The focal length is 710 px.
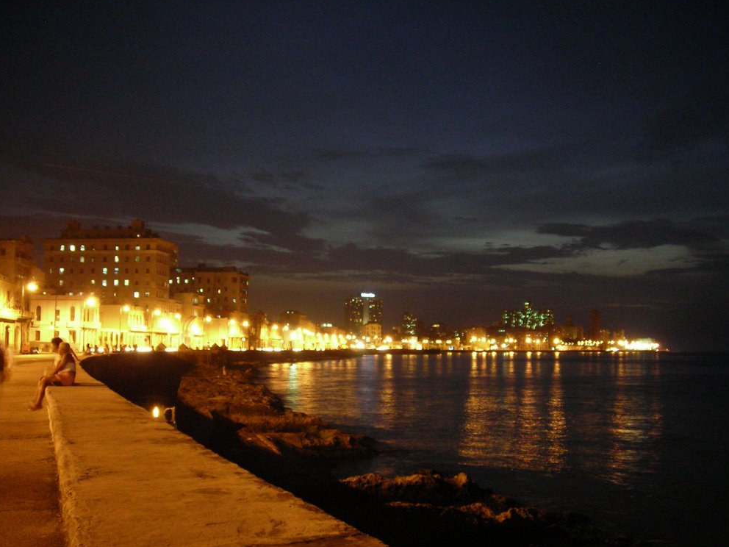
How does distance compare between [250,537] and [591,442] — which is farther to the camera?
[591,442]

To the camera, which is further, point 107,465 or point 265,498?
point 107,465

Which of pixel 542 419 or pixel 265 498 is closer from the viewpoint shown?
pixel 265 498

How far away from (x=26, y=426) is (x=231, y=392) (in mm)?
30951

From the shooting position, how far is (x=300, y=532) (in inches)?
224

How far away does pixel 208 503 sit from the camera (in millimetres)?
6654

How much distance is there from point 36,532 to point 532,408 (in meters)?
47.3

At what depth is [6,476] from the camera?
8.97 m

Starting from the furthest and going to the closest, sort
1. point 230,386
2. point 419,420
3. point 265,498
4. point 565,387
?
point 565,387 > point 230,386 > point 419,420 > point 265,498

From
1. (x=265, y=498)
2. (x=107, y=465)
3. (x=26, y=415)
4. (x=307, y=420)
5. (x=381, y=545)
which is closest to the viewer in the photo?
(x=381, y=545)

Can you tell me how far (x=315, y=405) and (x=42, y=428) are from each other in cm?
3838

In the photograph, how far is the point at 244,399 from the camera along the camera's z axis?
132 feet

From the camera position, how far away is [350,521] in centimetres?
1419

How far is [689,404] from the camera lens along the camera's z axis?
2330 inches

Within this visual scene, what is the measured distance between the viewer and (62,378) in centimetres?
1856

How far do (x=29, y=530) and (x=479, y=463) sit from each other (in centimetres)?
2202

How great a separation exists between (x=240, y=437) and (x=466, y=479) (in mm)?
8797

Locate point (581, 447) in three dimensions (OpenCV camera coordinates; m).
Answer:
(9.83, 7.88, 32.00)

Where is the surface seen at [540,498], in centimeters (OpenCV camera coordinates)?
(524, 669, 2103)

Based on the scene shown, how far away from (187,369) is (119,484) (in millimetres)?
70578

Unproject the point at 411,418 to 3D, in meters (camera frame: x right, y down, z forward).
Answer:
(2.80, 8.72, 42.36)

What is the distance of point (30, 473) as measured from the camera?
9.25 meters

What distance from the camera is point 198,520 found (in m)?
6.05
